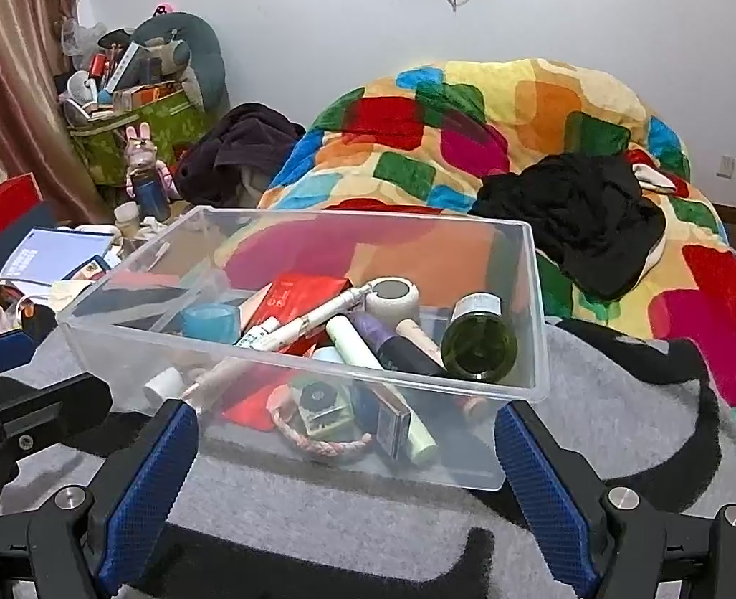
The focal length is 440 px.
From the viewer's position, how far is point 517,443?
0.101m

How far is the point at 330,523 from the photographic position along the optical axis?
0.187 meters

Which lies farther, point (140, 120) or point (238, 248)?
point (140, 120)

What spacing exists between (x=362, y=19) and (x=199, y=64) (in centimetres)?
70.0

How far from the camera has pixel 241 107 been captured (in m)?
1.068

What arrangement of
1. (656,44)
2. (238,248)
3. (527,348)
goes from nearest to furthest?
(527,348)
(238,248)
(656,44)

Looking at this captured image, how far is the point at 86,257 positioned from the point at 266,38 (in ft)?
4.248

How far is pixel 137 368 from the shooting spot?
0.214 m

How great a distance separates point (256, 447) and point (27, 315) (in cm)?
62.5

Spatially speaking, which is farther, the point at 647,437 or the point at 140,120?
the point at 140,120

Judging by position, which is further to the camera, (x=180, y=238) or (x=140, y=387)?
(x=180, y=238)

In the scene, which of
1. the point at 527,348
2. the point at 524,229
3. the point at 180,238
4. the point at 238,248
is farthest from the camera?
the point at 238,248

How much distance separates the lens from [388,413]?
0.179 meters

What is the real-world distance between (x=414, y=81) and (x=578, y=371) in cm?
76.1

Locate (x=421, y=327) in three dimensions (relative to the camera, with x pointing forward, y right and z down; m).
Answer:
(0.309, 0.037, 0.020)

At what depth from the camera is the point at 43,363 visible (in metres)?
0.286

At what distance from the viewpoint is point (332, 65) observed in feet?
5.295

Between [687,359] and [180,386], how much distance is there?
0.322m

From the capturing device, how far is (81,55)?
5.044 ft

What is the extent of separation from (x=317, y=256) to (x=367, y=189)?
38.0cm

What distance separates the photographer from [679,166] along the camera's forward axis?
74.4cm

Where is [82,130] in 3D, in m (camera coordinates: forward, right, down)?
(1.534, -1.231, -0.735)

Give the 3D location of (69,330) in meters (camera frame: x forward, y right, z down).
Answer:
(0.211, -0.169, 0.018)
